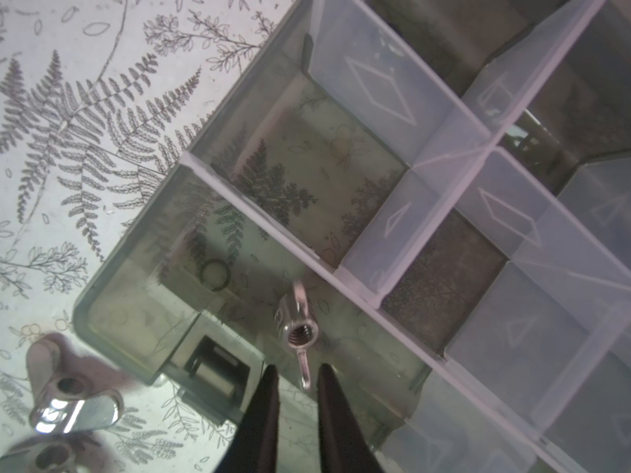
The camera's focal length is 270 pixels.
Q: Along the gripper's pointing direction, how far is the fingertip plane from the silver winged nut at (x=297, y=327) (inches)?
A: 1.1 in forward.
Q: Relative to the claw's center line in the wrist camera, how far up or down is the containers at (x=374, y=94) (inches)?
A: Looks like 3.4 in up.
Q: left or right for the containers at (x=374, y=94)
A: Going by the photo, right.
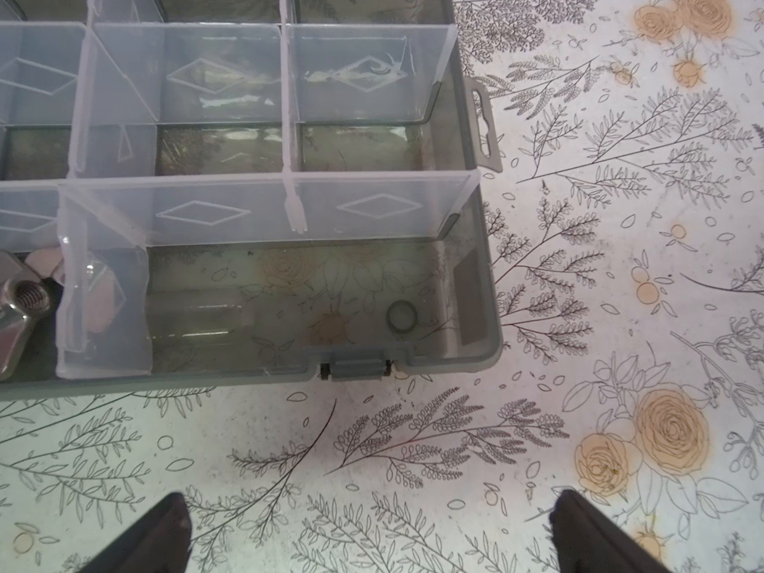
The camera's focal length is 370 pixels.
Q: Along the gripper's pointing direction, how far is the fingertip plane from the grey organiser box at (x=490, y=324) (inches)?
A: 2.4 in forward.
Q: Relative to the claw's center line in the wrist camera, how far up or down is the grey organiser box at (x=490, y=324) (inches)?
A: Looks like 0.7 in up.
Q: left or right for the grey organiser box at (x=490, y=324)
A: Going by the photo, right.
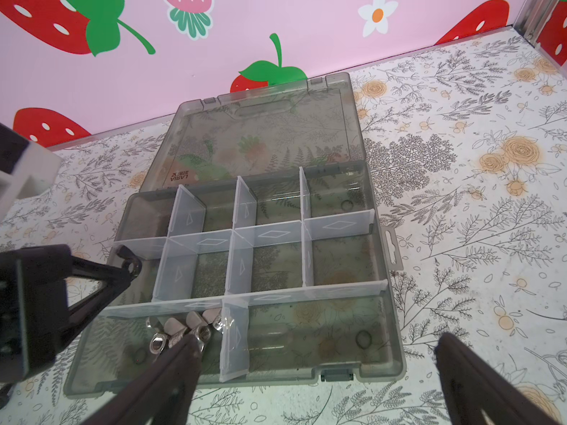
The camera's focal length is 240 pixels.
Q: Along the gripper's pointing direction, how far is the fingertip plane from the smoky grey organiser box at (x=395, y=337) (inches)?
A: 2.9 in forward.
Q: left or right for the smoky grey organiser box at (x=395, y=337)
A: Going by the photo, right.
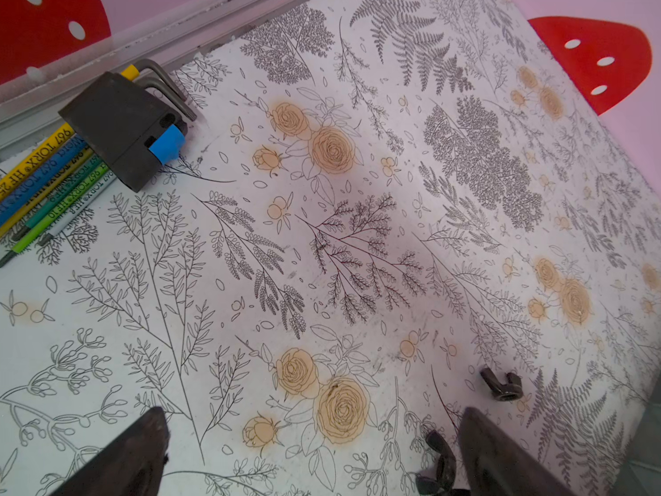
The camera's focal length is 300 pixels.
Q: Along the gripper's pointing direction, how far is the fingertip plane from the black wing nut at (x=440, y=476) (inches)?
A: 2.3 in forward.
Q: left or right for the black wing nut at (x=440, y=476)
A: Going by the photo, right.
